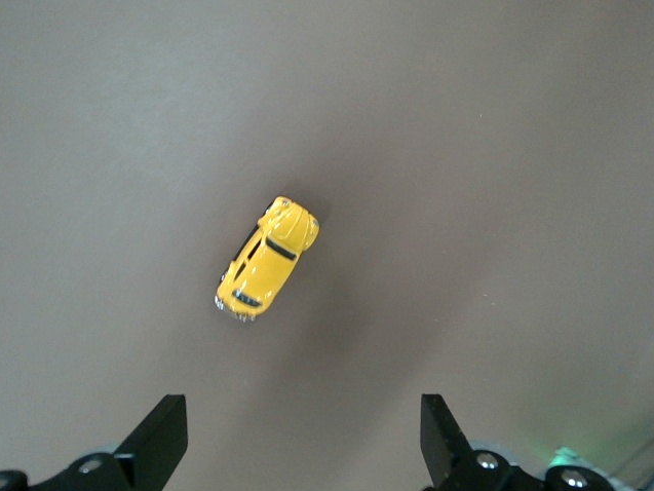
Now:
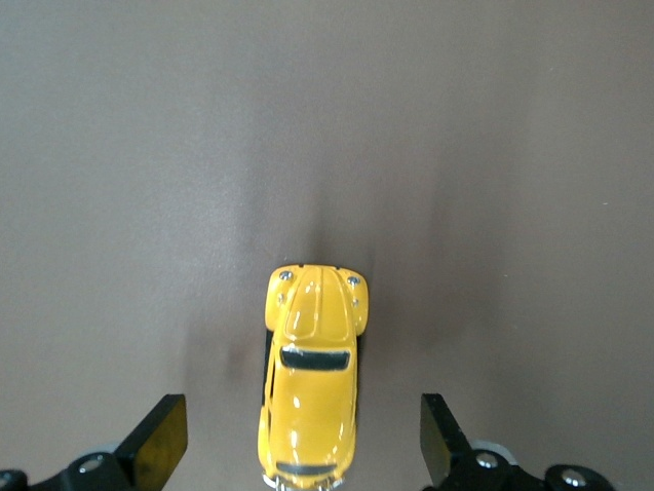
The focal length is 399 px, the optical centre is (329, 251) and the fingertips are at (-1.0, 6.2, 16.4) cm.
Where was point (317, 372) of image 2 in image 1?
[279, 256]
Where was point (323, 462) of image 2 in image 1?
[256, 299]
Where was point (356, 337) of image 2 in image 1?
[302, 250]
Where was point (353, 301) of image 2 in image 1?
[310, 233]
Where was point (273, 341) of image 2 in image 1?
[261, 230]
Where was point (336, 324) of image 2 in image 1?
[297, 238]
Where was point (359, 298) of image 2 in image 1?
[313, 233]
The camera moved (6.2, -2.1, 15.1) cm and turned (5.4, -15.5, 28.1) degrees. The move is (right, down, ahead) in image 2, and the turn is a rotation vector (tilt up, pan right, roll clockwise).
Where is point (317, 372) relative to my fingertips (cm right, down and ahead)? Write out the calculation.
In image 1: (279, 256)
Lens distortion: small
Without the rotation = (279, 256) rotated by (-5.4, 15.5, -28.1) degrees = (401, 290)
Shift in x = 401 - 317 = 84 px
Pixels from centre = 401 - 329 = 72 px
Depth = (focal length · move right - pixels from centre · move ahead) / shift = (399 · 6.2 - 72 · 15.1) / 84 = (2473.8 - 1087.2) / 84 = 1386.6 / 84 = 16.5 cm
Right of the camera = (x - centre x) · depth / focal length = (317 - 329) · 16.5 / 399 = -0.5 cm
Down from the camera = (y - centre y) · depth / focal length = (372 - 251) · 16.5 / 399 = 5.0 cm
From the fingertips = (right, down, depth) - fingertips = (-0.5, 5.0, 16.5) - (-1.0, 6.2, 16.4) = (0.5, -1.2, 0.1) cm
Would the fingertips close on that exact spot? maybe
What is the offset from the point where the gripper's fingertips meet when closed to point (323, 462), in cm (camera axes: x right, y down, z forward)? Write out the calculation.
In image 1: (256, 299)
Lens distortion: small
Without the rotation = (256, 299) rotated by (-5.4, 15.5, -28.1) degrees = (401, 339)
Shift in y = 339 - 462 = -123 px
Pixels from centre = 339 - 251 = 88 px
Depth = (focal length · move down - pixels from centre · move ahead) / shift = (399 · (-2.1) - 88 · 15.1) / (-123) = (-837.9 - 1328.8) / (-123) = -2166.7 / (-123) = 17.6 cm
Right of the camera = (x - centre x) · depth / focal length = (323 - 329) · 17.6 / 399 = -0.3 cm
Down from the camera = (y - centre y) · depth / focal length = (462 - 251) · 17.6 / 399 = 9.3 cm
From the fingertips = (right, down, depth) - fingertips = (-0.3, 9.3, 17.6) - (-1.0, 6.2, 16.4) = (0.7, 3.1, 1.2) cm
Would the fingertips close on that exact spot? no
